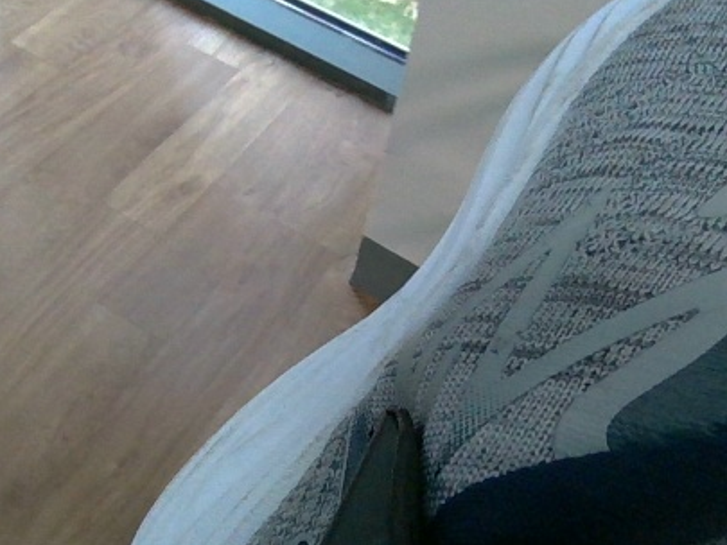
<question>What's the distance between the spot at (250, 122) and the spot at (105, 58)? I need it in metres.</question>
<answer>0.294 m</answer>
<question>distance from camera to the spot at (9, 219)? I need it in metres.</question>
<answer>1.020 m</answer>
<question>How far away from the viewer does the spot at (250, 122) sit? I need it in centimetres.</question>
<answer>121.4 cm</answer>
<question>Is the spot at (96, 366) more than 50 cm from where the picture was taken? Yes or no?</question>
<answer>yes</answer>
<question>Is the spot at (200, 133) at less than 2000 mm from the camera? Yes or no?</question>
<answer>yes</answer>
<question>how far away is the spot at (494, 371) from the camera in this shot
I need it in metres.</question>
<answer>0.085 m</answer>
